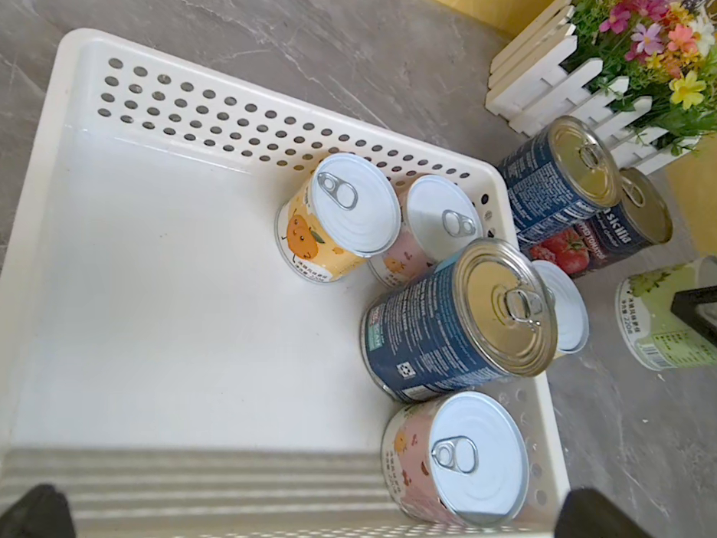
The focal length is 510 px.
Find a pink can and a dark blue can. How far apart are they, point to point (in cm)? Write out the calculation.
Pink can: pixel (457, 464), depth ≈ 32.1 cm
Dark blue can: pixel (559, 173), depth ≈ 42.7 cm
Offset in the image plane ≈ 21.4 cm
Depth offset = 42.7 − 32.1 = 10.6 cm
Total distance = √(offset in the image plane² + depth offset²) = √(21.4² + 10.6²) = 23.9 cm
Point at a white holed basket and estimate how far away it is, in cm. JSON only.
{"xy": [176, 390], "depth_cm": 32.2}
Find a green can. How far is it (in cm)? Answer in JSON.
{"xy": [666, 346], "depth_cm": 39.8}
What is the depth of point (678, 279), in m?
0.393
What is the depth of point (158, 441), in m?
0.306
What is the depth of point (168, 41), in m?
0.431
